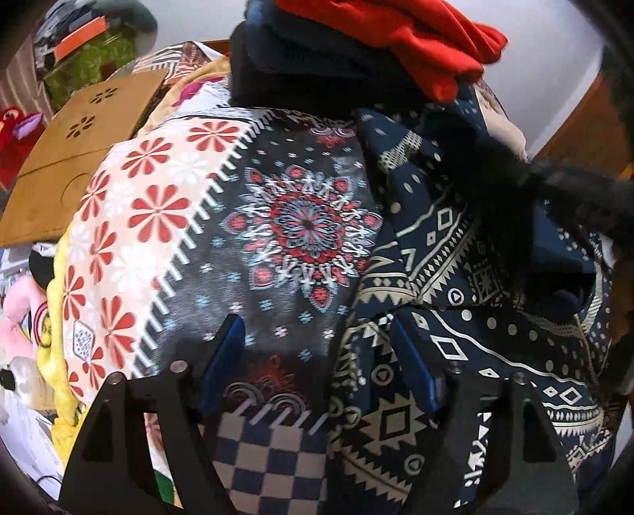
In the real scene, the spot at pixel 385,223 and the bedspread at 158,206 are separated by 14.8 centimeters, point to point.
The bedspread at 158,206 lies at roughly 12.2 centimeters from the camera.
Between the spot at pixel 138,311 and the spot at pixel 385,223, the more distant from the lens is the spot at pixel 385,223.
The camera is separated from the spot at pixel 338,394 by 10.5 centimeters.
